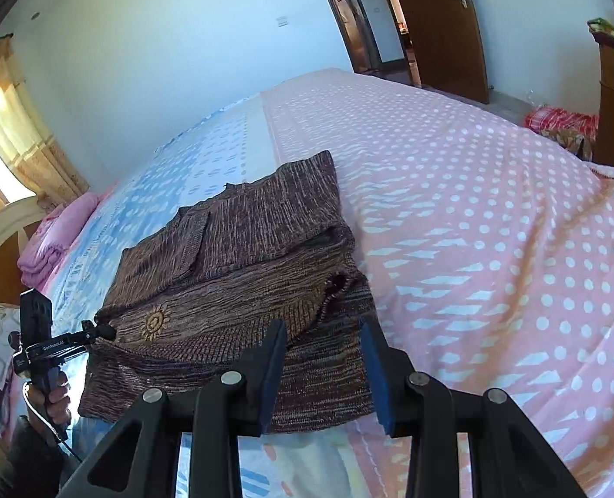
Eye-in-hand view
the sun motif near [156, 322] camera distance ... 28.2 centimeters.
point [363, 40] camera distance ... 294.0 centimeters.
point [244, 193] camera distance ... 39.8 centimeters.
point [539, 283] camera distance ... 13.7 centimeters.
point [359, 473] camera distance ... 12.6 centimeters.
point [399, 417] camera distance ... 6.0 centimeters.
